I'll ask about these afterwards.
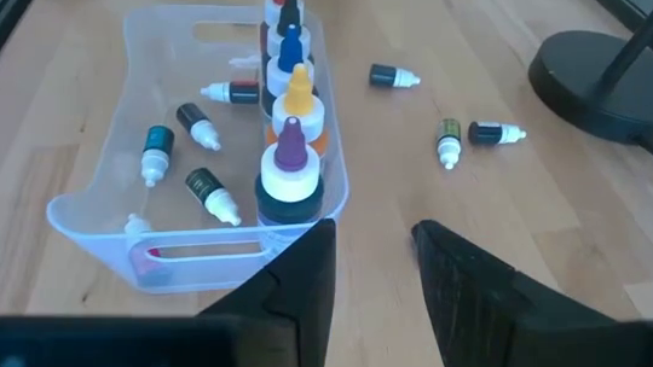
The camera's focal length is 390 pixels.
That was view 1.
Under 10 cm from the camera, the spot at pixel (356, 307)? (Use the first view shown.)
no
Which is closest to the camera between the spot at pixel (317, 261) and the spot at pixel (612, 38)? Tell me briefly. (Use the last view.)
The spot at pixel (317, 261) is in front.
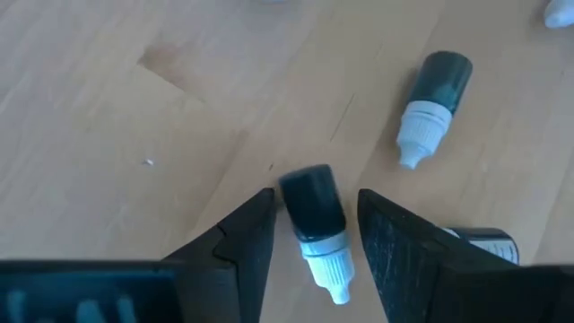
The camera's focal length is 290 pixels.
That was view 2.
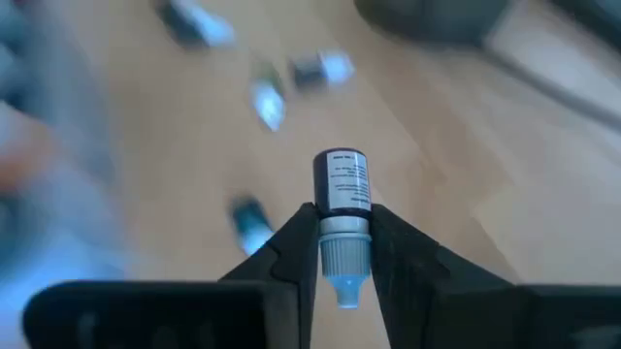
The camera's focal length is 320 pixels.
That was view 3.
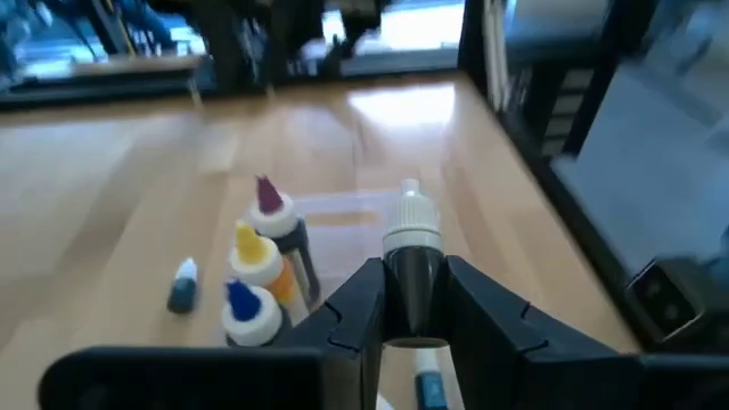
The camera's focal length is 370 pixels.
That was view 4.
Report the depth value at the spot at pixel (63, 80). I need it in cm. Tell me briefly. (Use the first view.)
Its depth is about 35.2 cm.
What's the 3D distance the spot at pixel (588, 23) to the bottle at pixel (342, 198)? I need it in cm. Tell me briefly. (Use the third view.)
I get 38.0 cm.
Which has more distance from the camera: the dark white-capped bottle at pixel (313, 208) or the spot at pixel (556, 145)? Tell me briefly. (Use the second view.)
the spot at pixel (556, 145)
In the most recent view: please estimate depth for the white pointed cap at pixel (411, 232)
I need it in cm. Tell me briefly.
Somewhere near 10.2 cm.
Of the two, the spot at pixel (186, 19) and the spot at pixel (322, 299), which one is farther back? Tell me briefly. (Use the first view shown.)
the spot at pixel (186, 19)
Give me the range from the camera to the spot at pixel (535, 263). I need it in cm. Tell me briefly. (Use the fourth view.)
I'd estimate 32.1 cm.
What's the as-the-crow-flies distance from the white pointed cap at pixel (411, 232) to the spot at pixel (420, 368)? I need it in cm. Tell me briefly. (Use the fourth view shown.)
About 18.7 cm.
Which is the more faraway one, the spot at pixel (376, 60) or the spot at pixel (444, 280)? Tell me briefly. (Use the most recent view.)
That's the spot at pixel (376, 60).
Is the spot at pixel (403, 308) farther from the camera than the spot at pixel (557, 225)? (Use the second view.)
no
